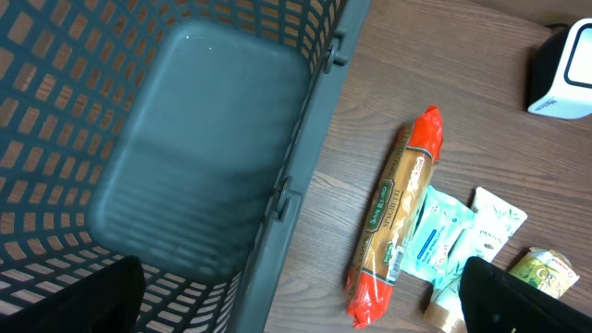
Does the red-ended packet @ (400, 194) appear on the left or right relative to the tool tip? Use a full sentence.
To center on the red-ended packet @ (400, 194), the arm must translate right.
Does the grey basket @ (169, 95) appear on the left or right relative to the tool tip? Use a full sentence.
To center on the grey basket @ (169, 95), the arm must translate left.
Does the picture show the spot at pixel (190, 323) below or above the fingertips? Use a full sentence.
In the picture, the spot at pixel (190, 323) is below the fingertips.
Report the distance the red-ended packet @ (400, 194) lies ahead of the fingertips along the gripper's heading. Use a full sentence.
Measured along the approach axis, the fingertips are short of the red-ended packet @ (400, 194) by 28.0 cm.
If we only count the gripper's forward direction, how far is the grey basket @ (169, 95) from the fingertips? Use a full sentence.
To be level with the grey basket @ (169, 95), the gripper must still advance 37.4 cm.
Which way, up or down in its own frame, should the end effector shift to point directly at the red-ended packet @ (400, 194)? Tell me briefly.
It's down in the gripper's frame.
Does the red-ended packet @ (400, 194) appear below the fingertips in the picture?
No.
